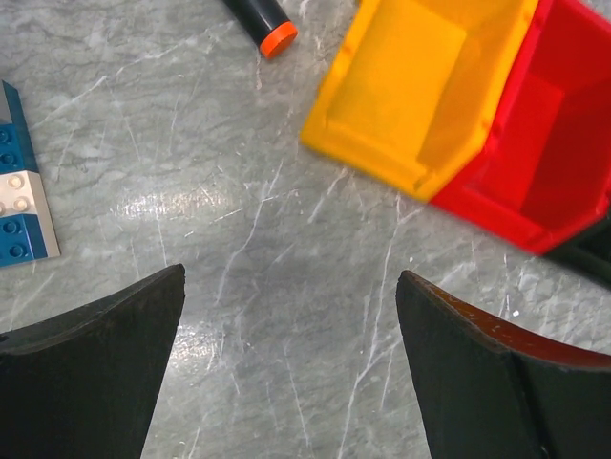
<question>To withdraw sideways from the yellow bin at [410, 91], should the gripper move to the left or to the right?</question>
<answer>left</answer>
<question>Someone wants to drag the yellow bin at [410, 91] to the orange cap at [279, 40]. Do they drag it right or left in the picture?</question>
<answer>left</answer>
